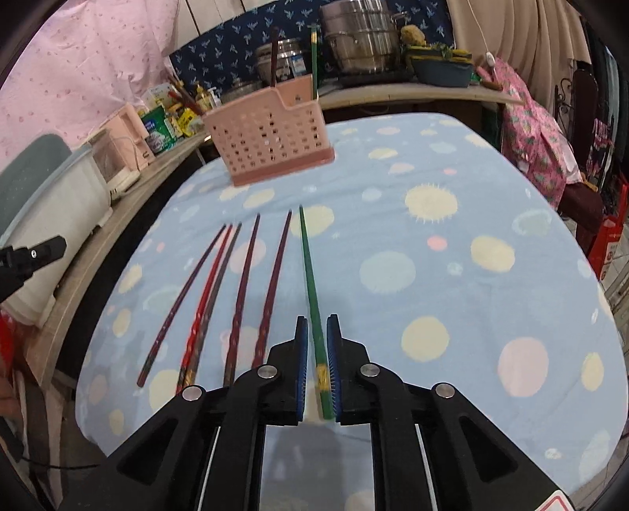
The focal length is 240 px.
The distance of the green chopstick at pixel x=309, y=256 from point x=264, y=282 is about 5.1 cm.
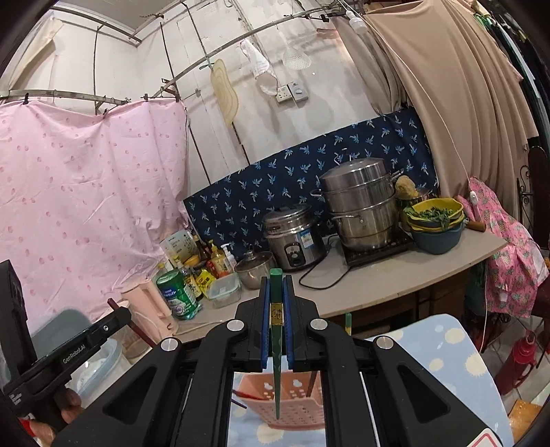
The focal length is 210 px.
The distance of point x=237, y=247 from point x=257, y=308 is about 124.6 cm.
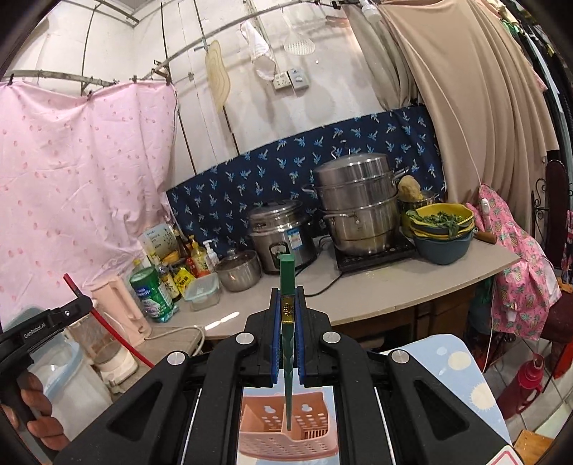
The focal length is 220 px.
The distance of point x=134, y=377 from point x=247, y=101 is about 128.4 cm.
